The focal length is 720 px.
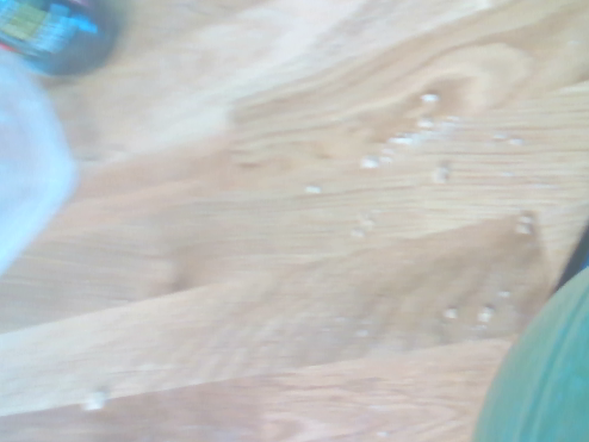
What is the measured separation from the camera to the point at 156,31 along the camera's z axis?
1.284 ft

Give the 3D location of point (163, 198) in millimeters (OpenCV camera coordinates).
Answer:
(-66, -11, 364)

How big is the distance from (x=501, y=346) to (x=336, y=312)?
6.9 cm

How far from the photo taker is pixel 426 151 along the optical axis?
0.299 meters

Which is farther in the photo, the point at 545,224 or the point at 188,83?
the point at 188,83

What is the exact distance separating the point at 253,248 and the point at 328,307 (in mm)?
48

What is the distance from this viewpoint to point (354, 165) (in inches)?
12.35

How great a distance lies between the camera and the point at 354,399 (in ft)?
0.953

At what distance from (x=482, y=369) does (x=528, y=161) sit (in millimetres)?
81

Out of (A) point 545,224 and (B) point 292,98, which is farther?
(B) point 292,98

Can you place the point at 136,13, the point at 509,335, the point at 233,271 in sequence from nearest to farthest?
the point at 509,335 < the point at 233,271 < the point at 136,13

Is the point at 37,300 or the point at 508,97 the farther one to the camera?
the point at 37,300

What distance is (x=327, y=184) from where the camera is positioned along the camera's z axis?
319mm

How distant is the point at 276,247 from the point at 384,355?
0.071m

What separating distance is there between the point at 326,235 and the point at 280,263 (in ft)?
0.082

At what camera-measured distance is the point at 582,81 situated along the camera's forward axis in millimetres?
273

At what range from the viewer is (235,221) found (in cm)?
33.9

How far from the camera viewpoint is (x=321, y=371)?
0.300m

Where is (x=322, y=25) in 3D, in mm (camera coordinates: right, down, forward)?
(13, -92, 338)

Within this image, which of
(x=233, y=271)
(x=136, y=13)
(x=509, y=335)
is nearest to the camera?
(x=509, y=335)

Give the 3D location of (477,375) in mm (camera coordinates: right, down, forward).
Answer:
(67, 57, 268)

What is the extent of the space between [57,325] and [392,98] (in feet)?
0.683

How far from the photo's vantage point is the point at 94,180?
0.390 metres
